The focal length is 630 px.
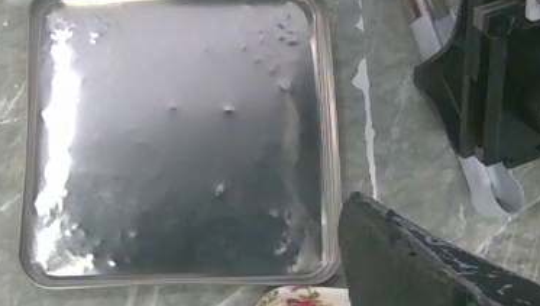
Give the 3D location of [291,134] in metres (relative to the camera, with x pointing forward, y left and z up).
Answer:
(0.390, -0.012, 0.012)

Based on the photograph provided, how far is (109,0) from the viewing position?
386 mm

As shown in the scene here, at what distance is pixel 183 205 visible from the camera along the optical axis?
369 millimetres

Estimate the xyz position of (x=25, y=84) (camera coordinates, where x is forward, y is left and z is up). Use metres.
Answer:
(0.367, 0.151, 0.042)

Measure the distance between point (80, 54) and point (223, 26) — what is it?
0.303 feet

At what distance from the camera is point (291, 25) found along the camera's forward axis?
1.321 ft

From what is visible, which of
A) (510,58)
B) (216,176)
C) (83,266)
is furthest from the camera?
(216,176)

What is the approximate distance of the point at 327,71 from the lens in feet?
1.32

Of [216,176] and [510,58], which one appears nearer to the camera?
[510,58]

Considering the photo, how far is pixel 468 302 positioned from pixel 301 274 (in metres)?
0.29

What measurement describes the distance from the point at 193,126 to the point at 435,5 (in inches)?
7.03

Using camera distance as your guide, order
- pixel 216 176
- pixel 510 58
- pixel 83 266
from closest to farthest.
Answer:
pixel 510 58 < pixel 83 266 < pixel 216 176

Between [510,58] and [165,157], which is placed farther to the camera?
[165,157]

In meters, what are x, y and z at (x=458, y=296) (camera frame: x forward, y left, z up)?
(0.089, -0.025, -0.019)

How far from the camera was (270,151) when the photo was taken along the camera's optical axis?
1.263 feet

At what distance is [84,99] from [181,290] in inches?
5.05

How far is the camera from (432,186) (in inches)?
15.89

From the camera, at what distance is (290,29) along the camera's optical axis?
402mm

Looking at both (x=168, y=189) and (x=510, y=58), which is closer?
(x=510, y=58)

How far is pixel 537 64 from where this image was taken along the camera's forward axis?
0.29 m

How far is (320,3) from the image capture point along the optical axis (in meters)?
0.41

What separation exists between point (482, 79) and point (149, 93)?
0.19 meters

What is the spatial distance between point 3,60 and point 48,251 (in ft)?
0.40
